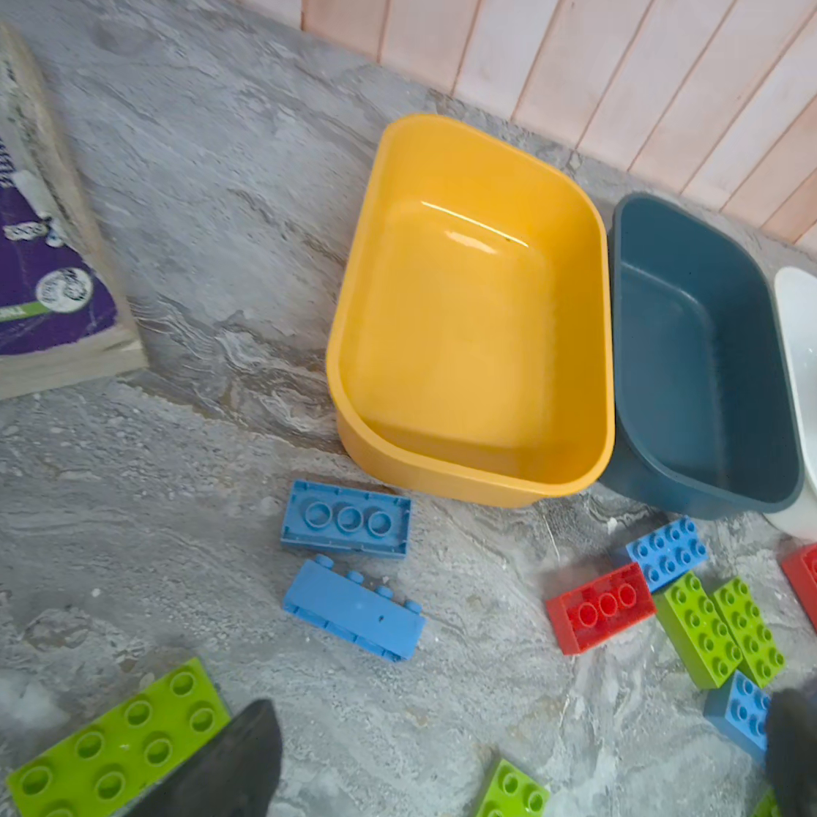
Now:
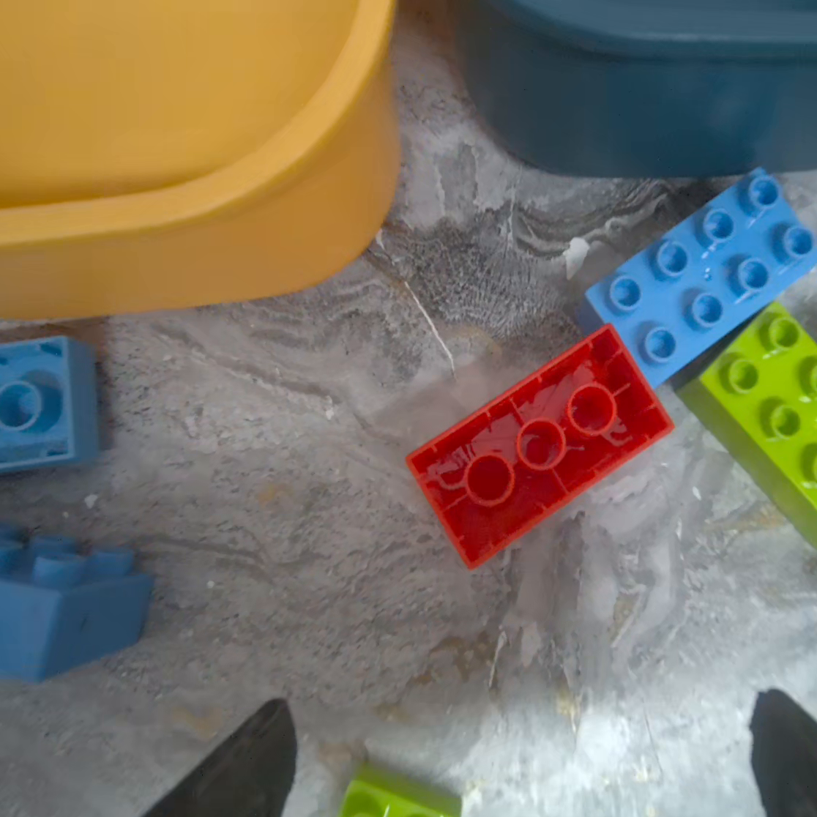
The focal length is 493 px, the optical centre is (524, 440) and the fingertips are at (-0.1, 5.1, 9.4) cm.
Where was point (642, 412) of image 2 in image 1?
[644, 601]
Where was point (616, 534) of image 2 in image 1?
[619, 660]
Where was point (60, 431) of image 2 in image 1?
[396, 542]
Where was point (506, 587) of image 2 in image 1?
[571, 675]
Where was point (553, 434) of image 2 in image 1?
[612, 602]
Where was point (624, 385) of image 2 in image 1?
[639, 588]
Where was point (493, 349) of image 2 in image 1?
[576, 557]
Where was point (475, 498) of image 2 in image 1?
[581, 622]
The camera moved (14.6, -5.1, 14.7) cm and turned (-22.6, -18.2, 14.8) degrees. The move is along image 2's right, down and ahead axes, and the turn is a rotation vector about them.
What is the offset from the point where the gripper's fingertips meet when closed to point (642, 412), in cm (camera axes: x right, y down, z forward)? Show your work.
Match in image 1: (644, 601)
Lens distortion: small
Without the rotation = (644, 601) rotated by (22.6, 18.2, -14.8) degrees = (839, 348)
Parallax in x = 839 - 642 = 197 px
Pixels from centre = 839 - 524 = 315 px
Depth = (focal length · move right - pixels from centre · move ahead) / parallax = (493 · 14.6 - 315 · 14.7) / 197 = (7197.8 - 4630.5) / 197 = 2567.3 / 197 = 13.0 cm
Right of the camera = (x - centre x) · depth / focal length = (642 - 524) · 13.0 / 493 = 3.1 cm
Down from the camera = (y - centre y) · depth / focal length = (412 - 440) · 13.0 / 493 = -0.7 cm
From the fingertips = (right, down, depth) - fingertips = (3.1, -0.7, 13.0) - (-0.1, 5.1, 9.4) = (3.2, -5.8, 3.6) cm
Between the fingers? no
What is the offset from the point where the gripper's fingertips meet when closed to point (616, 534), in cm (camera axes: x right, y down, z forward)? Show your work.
Match in image 1: (619, 660)
Lens distortion: small
Without the rotation = (619, 660) rotated by (22.6, 18.2, -14.8) degrees = (815, 414)
Parallax in x = 815 - 616 = 199 px
Pixels from centre = 815 - 524 = 291 px
Depth = (focal length · move right - pixels from centre · move ahead) / parallax = (493 · 14.6 - 291 · 14.7) / 199 = (7197.8 - 4277.7) / 199 = 2920.1 / 199 = 14.7 cm
Right of the camera ≈ 2.8 cm
Down from the camera ≈ 2.6 cm
From the fingertips = (right, down, depth) - fingertips = (2.8, 2.6, 14.7) - (-0.1, 5.1, 9.4) = (2.9, -2.5, 5.3) cm
Between the fingers? no
